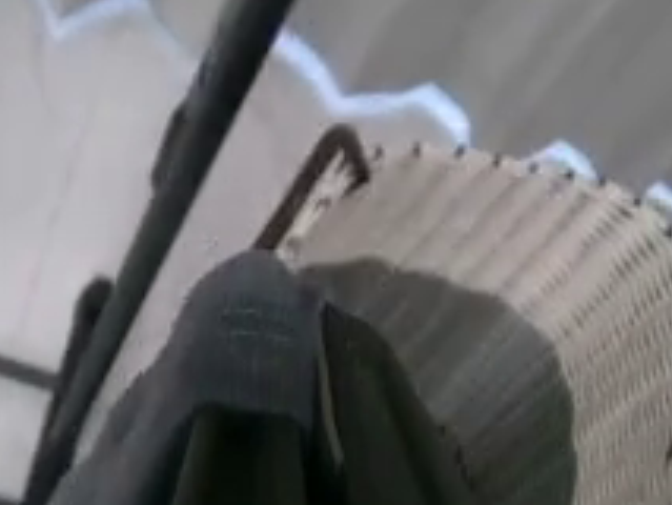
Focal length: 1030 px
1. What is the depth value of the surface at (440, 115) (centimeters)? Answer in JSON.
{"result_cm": 140.8}
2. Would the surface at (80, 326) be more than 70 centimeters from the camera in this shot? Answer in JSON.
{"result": true}
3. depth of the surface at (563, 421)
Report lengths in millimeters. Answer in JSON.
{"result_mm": 869}
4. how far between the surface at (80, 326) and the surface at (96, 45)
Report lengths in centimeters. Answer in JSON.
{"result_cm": 40.1}
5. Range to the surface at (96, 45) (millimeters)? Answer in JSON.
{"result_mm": 1243}
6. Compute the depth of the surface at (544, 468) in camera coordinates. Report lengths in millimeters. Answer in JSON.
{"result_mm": 866}
